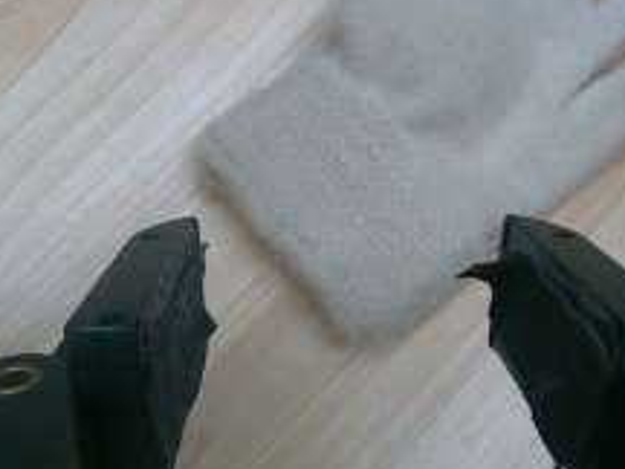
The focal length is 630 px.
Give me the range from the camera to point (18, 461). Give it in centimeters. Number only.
5.9
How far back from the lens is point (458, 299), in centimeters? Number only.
18.1
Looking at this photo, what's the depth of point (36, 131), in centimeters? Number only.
18.3
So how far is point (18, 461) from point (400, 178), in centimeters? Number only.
13.2
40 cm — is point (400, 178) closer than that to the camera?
Yes
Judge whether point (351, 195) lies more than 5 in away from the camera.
Yes
